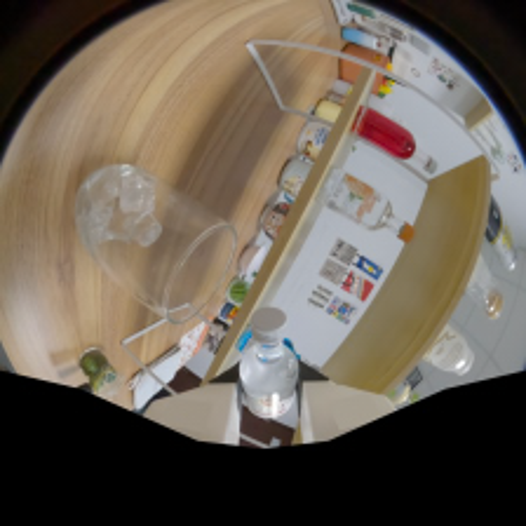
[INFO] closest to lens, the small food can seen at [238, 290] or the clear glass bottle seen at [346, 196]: The clear glass bottle.
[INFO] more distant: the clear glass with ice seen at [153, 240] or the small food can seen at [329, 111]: The small food can.
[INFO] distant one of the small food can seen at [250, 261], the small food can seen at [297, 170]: The small food can seen at [250, 261].
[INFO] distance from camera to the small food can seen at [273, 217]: 542 millimeters.
